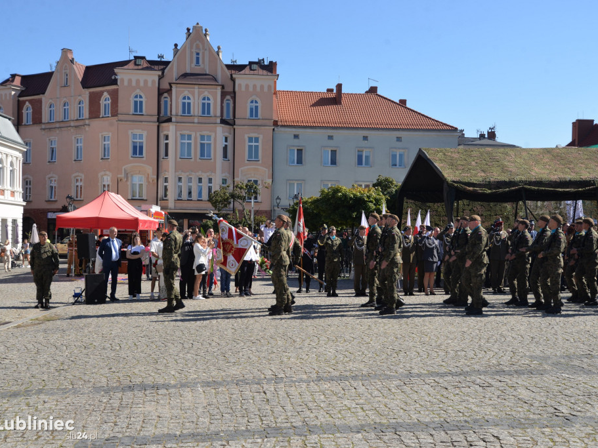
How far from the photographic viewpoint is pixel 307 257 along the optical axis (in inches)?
735

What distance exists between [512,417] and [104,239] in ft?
42.4

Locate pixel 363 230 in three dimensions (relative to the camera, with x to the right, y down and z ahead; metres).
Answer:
(1.83, 0.19, 17.74)

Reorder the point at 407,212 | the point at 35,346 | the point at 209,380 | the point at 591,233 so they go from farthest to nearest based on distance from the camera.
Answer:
the point at 407,212 → the point at 591,233 → the point at 35,346 → the point at 209,380

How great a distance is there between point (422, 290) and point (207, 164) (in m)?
36.0

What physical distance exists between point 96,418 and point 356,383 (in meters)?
2.66

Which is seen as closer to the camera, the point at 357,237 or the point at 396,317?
the point at 396,317

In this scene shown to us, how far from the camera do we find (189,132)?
51.2 metres

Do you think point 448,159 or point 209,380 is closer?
point 209,380

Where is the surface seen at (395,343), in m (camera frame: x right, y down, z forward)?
(1.39, 1.72, 8.94)

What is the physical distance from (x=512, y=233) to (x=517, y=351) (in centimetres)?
905

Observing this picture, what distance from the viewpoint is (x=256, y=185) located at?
49593 millimetres

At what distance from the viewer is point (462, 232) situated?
14273 millimetres

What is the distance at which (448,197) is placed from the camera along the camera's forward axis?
1938 centimetres

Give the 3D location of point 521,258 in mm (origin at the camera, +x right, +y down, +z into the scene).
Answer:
(5099, 797, 14302)

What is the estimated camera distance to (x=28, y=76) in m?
58.4

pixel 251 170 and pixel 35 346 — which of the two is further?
pixel 251 170

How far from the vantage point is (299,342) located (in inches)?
355

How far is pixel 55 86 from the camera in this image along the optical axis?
55471mm

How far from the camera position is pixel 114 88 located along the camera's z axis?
52.4 m

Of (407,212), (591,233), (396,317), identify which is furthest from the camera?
(407,212)

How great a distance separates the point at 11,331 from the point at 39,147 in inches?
1963

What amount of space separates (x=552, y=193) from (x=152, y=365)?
54.4ft
